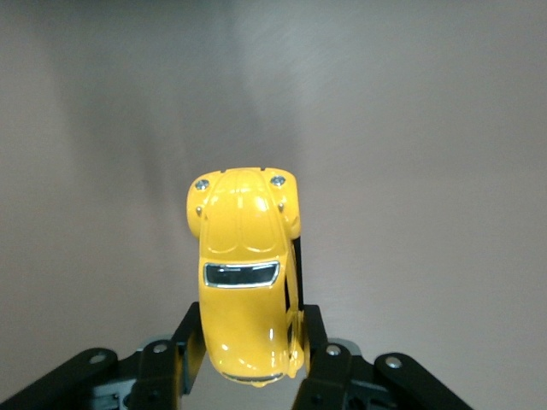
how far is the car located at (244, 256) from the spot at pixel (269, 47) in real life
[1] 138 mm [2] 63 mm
1

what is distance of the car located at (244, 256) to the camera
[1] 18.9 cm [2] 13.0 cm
2

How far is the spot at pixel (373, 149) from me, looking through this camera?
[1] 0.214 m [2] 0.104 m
1

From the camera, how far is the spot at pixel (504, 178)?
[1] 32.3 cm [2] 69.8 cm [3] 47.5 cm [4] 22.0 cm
4

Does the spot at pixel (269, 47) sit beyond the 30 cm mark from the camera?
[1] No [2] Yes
1

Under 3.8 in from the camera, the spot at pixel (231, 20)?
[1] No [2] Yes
1

